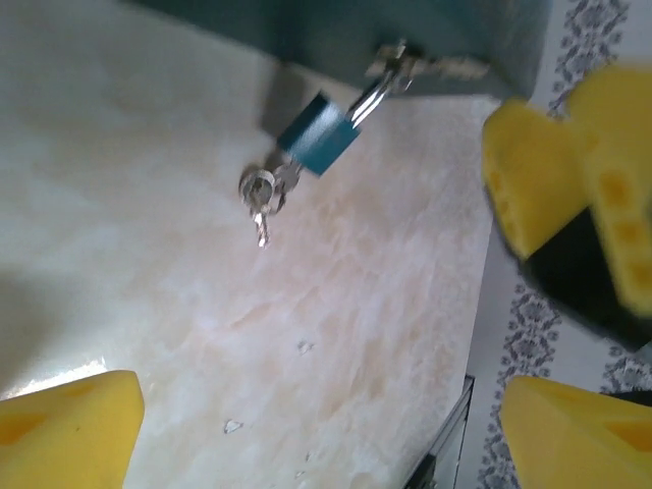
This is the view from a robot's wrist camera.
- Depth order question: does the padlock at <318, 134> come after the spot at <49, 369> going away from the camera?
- yes
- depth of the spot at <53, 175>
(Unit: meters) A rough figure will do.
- Roughly 0.09 m from the viewpoint.
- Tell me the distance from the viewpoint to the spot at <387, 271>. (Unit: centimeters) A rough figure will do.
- The spot at <387, 271> sits about 27 cm away.
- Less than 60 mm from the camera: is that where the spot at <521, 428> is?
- no
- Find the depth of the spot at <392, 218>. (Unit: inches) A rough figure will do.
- It's roughly 10 in from the lens.
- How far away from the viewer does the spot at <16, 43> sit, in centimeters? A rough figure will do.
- I'd say 8 cm.
